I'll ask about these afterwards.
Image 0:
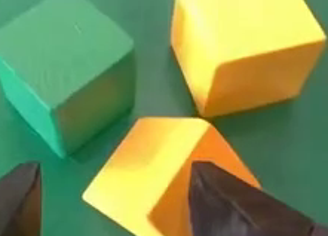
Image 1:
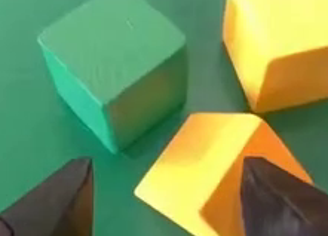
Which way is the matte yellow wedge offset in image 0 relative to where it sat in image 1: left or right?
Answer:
Left
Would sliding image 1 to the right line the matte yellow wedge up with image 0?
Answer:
No
